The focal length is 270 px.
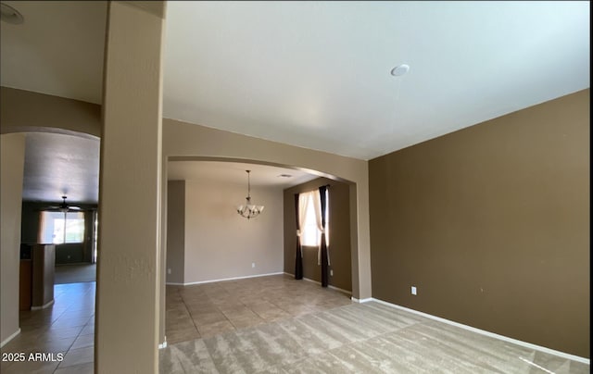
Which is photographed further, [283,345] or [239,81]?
[283,345]

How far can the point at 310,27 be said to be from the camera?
5.81ft

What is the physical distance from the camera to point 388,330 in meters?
3.50

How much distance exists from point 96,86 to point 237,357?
296 cm

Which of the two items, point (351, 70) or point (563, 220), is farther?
point (563, 220)

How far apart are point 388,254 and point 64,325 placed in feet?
16.5

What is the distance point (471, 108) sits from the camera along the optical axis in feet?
10.0

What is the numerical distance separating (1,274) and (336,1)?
447cm

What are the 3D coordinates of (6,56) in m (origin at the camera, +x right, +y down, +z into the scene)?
(-2.12, -0.96, 1.99)

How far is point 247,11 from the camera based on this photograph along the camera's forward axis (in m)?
1.62

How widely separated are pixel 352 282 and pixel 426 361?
2.39m

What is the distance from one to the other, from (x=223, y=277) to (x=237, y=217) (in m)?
1.63

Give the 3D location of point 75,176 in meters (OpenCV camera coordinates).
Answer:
(-5.14, -0.25, 6.30)

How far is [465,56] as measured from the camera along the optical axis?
2.10m

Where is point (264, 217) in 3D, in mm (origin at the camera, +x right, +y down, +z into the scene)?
(-947, 892, 8023)

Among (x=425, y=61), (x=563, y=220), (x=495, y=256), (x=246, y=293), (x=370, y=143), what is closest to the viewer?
(x=425, y=61)

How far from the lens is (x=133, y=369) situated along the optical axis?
4.20 ft

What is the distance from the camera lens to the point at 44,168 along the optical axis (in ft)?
18.0

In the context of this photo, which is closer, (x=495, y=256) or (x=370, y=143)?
(x=495, y=256)

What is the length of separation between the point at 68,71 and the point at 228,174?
4.20 m

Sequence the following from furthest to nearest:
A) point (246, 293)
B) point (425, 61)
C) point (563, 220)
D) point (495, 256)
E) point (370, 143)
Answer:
point (246, 293), point (370, 143), point (495, 256), point (563, 220), point (425, 61)

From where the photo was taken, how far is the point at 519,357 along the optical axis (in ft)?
8.80

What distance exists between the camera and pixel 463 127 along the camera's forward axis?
11.8 feet
